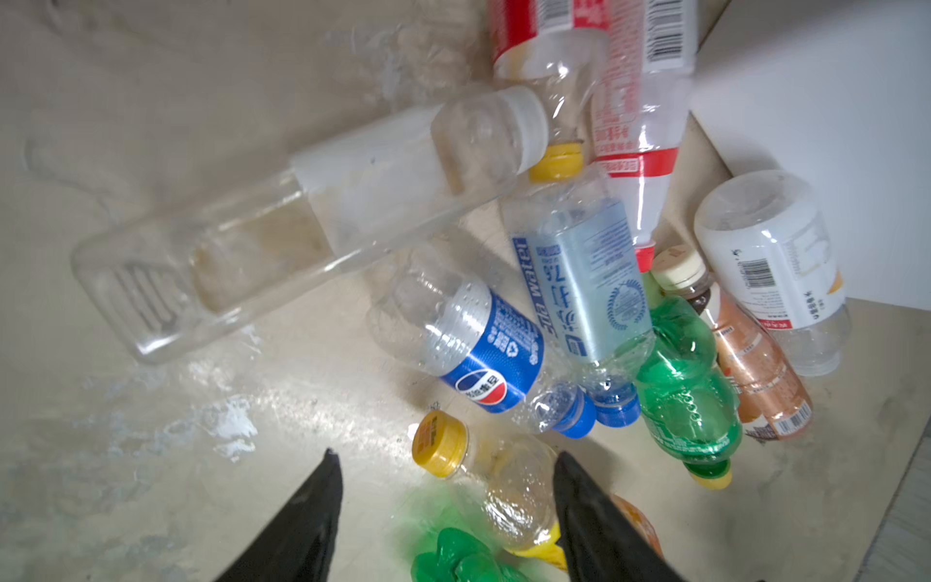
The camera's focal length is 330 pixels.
For the yellow cap located at (441, 439), the width is 2.9 cm.
By my estimate, the orange-labelled bottle is 24.3 cm from the camera.
